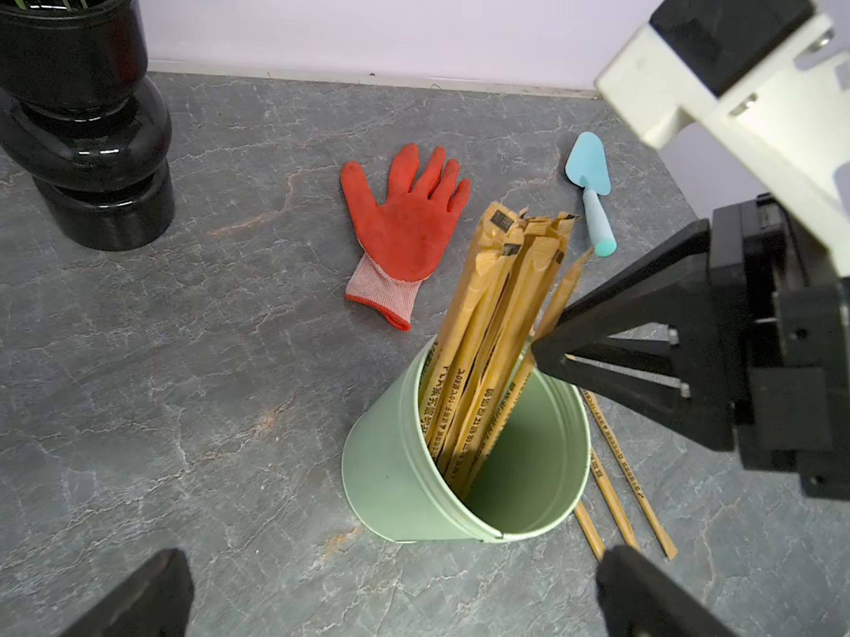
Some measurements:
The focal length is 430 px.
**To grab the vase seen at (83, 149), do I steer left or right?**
Left.

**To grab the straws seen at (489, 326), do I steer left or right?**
Right.

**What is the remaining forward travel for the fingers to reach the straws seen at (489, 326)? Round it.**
About 12 cm.

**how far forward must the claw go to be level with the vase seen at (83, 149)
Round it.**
About 23 cm.

